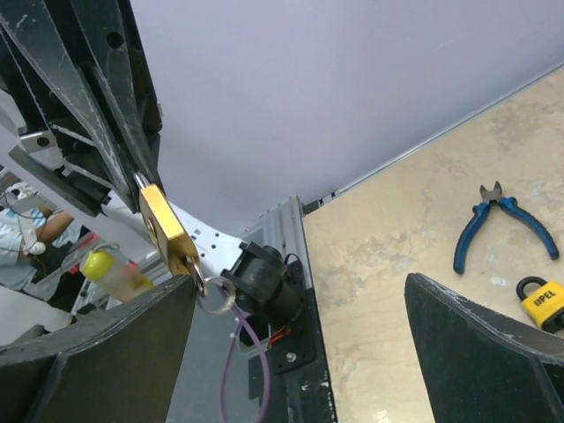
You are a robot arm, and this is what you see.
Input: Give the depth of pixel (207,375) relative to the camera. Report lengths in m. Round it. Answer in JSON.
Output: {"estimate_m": 0.64}
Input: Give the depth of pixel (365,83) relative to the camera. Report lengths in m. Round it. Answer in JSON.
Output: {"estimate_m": 0.70}
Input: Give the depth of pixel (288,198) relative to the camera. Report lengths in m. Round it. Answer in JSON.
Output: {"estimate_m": 0.85}
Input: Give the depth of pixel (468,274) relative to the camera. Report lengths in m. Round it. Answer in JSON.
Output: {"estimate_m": 0.48}
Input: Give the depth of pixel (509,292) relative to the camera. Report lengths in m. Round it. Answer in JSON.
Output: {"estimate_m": 0.44}
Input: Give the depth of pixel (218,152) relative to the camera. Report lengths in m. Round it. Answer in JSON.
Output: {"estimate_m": 0.77}
